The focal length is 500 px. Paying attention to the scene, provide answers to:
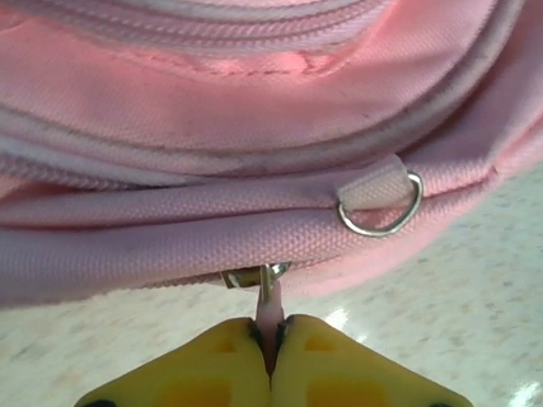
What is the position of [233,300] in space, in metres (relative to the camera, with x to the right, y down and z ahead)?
(-0.016, 0.039, 0.205)

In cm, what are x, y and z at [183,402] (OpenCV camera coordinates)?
(-1.2, 2.8, 7.2)

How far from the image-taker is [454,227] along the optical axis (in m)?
0.260

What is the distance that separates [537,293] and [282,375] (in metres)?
0.254

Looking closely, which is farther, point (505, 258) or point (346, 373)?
point (505, 258)

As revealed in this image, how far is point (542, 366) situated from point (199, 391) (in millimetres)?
260

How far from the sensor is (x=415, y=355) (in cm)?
23.9

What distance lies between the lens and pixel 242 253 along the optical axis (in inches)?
3.65

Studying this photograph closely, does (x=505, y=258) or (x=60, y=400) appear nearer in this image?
(x=60, y=400)

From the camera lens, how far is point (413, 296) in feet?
0.798

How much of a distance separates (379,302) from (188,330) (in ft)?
0.298

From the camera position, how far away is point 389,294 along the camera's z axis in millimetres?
238

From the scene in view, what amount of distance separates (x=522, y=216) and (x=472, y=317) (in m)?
0.068

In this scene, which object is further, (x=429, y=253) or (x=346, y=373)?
(x=429, y=253)

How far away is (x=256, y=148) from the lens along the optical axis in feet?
0.358

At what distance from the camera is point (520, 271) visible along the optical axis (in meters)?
0.275

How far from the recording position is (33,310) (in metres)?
0.175
